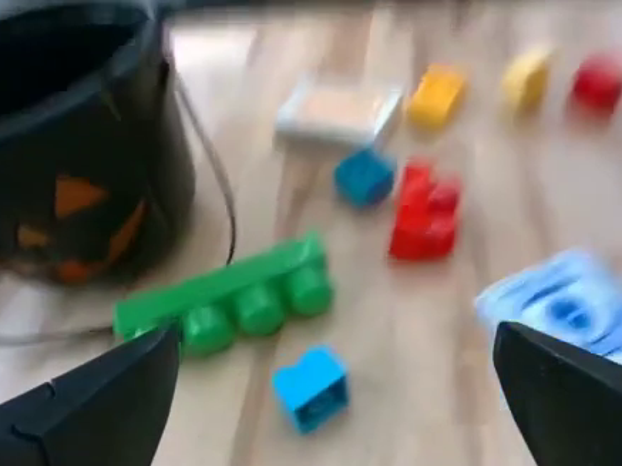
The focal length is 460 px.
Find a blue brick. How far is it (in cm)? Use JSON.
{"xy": [309, 384], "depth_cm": 21.9}
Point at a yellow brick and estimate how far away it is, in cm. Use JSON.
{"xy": [439, 93], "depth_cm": 37.6}
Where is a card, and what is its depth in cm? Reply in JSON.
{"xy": [565, 297], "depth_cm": 24.2}
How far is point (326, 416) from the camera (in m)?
0.24
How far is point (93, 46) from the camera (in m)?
0.33
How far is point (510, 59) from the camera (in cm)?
42.5
